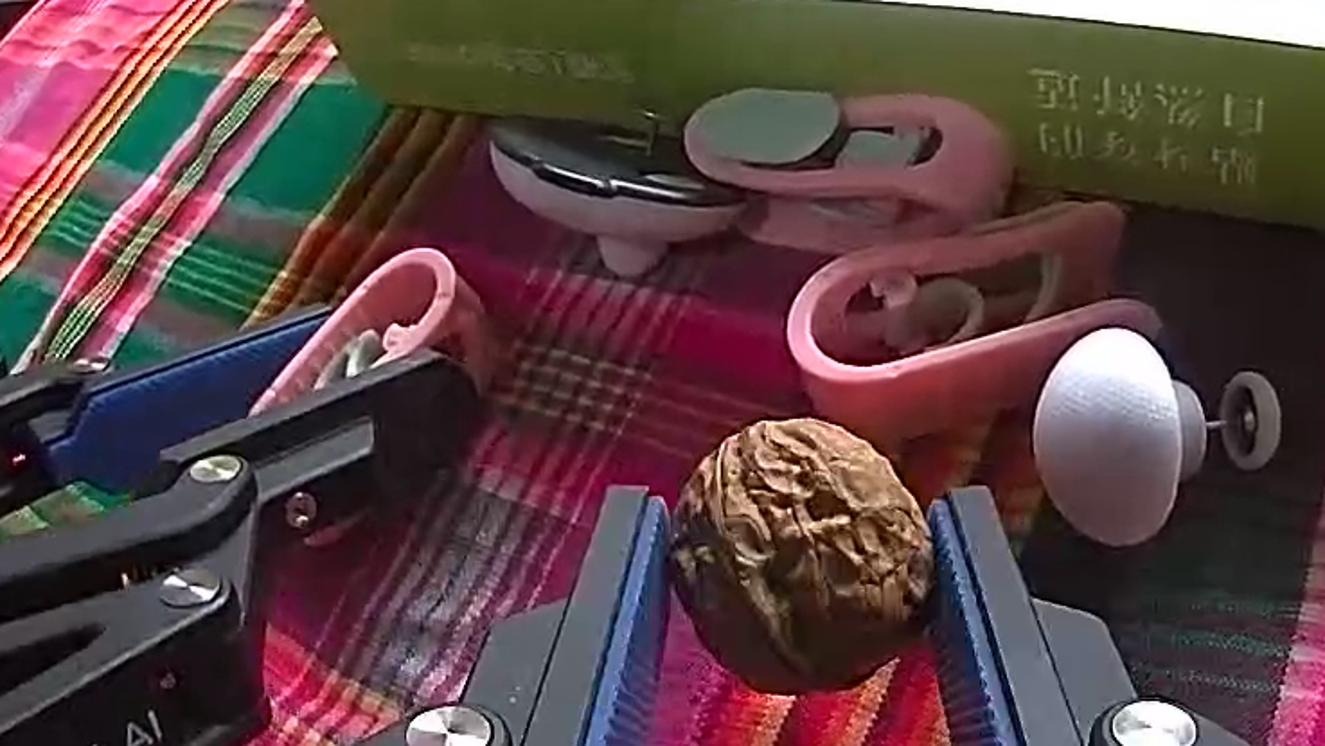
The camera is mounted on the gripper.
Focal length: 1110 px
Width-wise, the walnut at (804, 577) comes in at 2.7 cm.
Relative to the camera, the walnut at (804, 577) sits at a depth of 10.6 cm.
